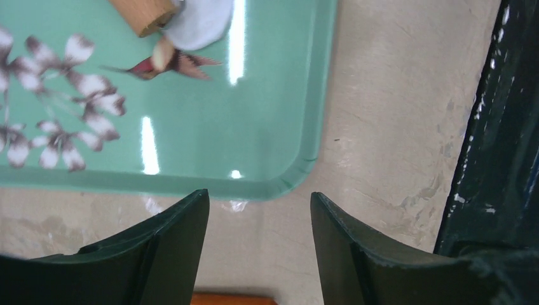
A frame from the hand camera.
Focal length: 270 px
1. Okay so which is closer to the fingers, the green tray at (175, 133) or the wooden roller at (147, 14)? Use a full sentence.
Of the green tray and the wooden roller at (147, 14), the manipulator's fingertips sit nearer to the green tray.
